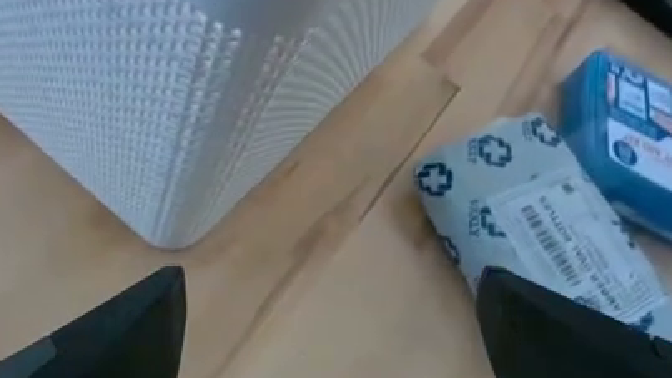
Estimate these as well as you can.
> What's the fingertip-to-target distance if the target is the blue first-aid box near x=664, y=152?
Approx. 0.439 m
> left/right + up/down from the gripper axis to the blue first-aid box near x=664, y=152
Right: 0.294 m, down: 0.057 m
